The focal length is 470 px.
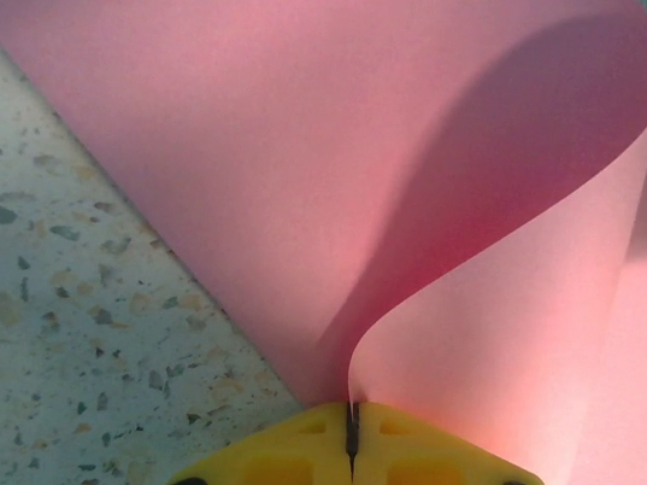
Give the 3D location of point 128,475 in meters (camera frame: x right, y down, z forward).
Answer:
(-0.035, 0.042, 0.084)

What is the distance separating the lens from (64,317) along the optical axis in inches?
3.02

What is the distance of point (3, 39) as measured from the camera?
0.07 m

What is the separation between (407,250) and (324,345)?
0.94 inches

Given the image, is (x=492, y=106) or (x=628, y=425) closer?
(x=492, y=106)

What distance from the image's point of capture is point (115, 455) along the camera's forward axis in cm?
8.2

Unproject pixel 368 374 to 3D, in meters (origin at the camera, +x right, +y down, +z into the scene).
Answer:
(0.009, 0.025, 0.089)

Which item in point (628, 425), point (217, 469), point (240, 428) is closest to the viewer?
point (217, 469)

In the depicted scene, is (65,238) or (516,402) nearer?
(65,238)

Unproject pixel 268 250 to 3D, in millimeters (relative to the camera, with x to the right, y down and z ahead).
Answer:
(-10, 1, 83)

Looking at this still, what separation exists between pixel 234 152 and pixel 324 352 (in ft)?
0.13

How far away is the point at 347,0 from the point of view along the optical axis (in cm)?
7.9

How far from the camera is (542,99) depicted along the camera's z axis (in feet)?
0.30

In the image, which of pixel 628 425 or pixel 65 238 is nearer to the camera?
pixel 65 238

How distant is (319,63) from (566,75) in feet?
0.17

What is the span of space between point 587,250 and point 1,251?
0.11 m

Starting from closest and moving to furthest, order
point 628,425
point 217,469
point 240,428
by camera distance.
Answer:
point 217,469 → point 240,428 → point 628,425

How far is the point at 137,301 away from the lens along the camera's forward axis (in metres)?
0.08

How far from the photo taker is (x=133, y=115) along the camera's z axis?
7.4 centimetres

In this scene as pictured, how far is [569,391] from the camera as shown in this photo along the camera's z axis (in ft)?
0.33

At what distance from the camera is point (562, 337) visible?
96 mm

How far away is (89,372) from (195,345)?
0.057ft

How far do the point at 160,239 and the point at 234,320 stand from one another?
1.9 cm
